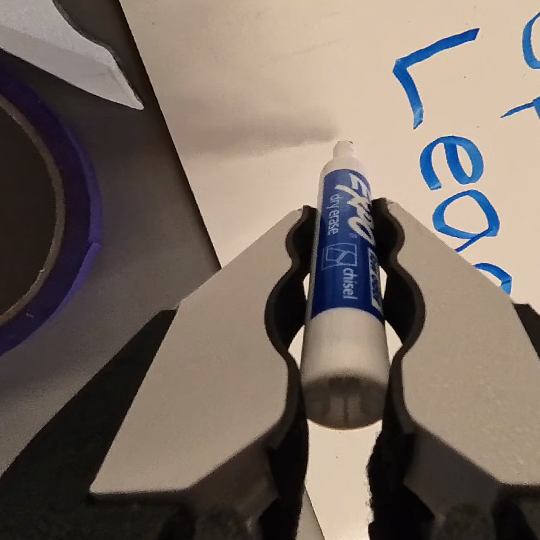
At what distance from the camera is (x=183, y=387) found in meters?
0.08

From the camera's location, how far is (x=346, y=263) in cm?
11.0

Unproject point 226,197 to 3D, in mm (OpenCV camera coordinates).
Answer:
(-14, -27, 185)

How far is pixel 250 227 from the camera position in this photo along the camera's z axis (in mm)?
188

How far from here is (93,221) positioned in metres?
0.16

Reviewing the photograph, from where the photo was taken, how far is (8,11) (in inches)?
5.13

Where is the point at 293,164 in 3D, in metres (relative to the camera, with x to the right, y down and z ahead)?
(0.011, -0.041, 0.188)

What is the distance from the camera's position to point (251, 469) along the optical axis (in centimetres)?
7.1

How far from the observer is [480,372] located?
0.250 feet

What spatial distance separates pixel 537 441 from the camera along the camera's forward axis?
6.5cm

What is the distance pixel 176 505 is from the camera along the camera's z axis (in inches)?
2.62

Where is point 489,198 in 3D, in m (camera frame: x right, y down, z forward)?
(0.100, -0.033, 0.204)
